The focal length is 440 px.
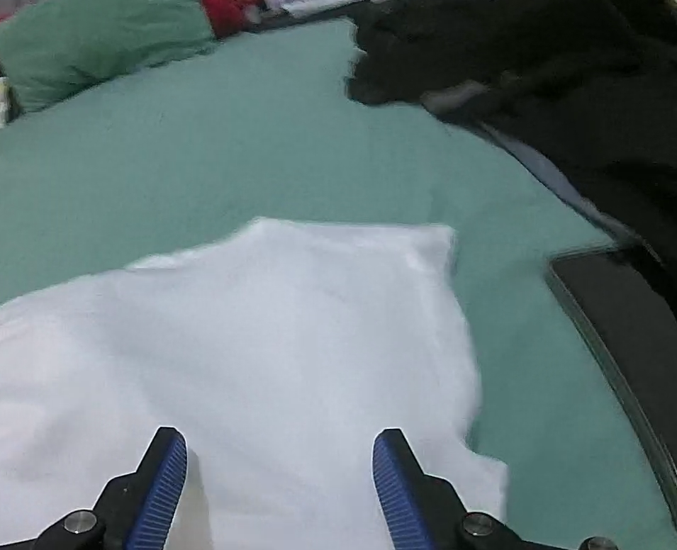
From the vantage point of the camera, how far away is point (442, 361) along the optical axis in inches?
6.46

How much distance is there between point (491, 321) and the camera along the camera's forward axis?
188 millimetres

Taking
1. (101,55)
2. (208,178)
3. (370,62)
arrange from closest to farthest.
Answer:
(208,178), (370,62), (101,55)

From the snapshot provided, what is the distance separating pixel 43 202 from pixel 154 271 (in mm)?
294

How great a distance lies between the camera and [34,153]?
588 mm

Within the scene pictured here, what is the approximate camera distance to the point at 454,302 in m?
0.194

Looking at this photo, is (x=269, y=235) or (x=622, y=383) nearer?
(x=622, y=383)

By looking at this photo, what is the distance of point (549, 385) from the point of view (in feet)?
0.520

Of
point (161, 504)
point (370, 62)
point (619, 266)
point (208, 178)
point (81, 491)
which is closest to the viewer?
point (161, 504)

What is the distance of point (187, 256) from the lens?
233mm

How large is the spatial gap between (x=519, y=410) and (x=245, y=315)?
12.0 cm

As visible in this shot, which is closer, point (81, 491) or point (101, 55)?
point (81, 491)

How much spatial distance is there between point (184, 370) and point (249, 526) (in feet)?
0.227

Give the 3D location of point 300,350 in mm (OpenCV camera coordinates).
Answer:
(-15, 29, 168)

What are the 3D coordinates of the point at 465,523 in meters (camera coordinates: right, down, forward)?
(0.026, 0.046, 0.072)

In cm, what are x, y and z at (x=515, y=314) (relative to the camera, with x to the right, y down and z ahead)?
(8.2, 1.6, 19.0)

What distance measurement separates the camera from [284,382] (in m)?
0.157

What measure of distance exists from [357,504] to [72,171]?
50.3 cm

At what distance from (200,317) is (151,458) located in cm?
9.6

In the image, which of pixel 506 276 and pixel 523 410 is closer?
pixel 523 410

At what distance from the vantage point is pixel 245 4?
106.9 cm

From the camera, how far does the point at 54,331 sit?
0.534 ft

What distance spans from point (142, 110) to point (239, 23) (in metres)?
0.660
